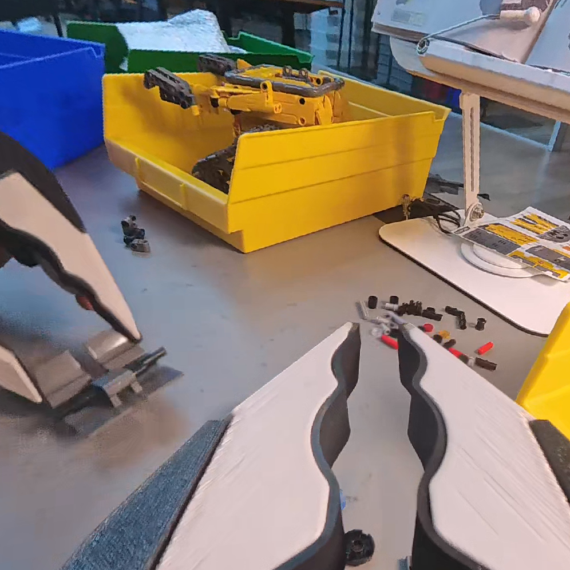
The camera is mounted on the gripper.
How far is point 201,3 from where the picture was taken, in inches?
148.0
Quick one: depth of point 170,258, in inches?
17.2
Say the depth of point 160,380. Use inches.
11.1
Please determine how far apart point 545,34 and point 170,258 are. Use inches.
13.1
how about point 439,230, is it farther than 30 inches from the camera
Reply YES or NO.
NO
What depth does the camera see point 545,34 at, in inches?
12.9
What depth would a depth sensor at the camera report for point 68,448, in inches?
10.0
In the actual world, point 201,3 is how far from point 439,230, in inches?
148.0
